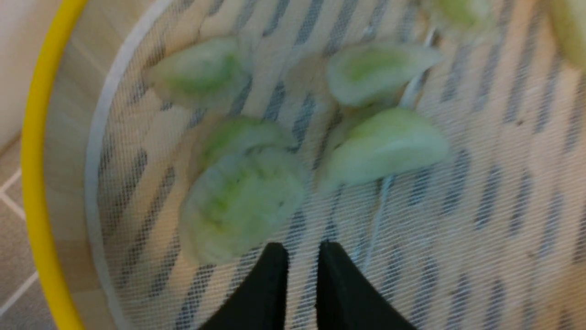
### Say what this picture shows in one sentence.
Several pale green, dumpling-like pieces lie on a light surface with dark dashed stripes, with a dark gripper at the bottom edge.

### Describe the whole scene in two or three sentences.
A group of pale green, rounded pieces is scattered over a light, woven-looking surface with rows of dark dashes. A curved yellow rim runs down the left side, with a brownish surface marked by pale lines beyond it. Two dark gripper fingers reach in from the bottom, and the image is somewhat blurry.

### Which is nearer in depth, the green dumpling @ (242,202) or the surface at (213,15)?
green dumpling @ (242,202)

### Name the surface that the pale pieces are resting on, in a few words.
A light, mesh-like surface with dark dashed stripes

